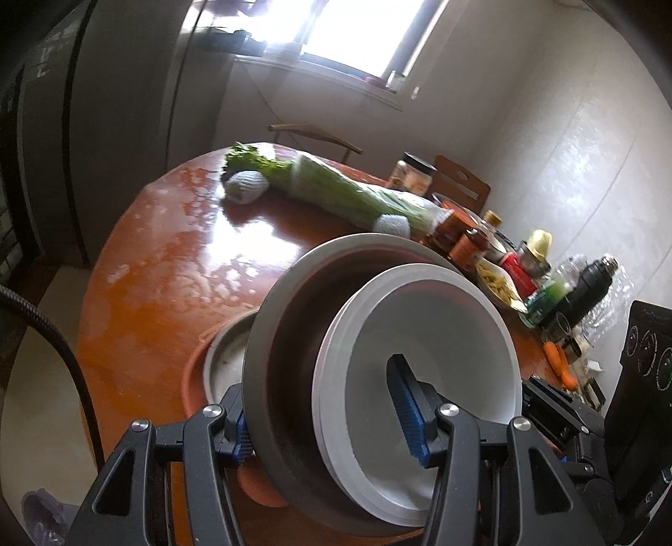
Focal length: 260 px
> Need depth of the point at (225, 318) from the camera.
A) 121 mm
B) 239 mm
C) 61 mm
B) 239 mm
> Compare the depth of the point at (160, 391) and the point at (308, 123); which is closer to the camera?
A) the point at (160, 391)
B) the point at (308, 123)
A) the point at (160, 391)
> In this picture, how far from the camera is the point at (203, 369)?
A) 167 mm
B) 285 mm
A) 167 mm
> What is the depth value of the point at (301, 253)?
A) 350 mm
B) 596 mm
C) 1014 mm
A) 350 mm
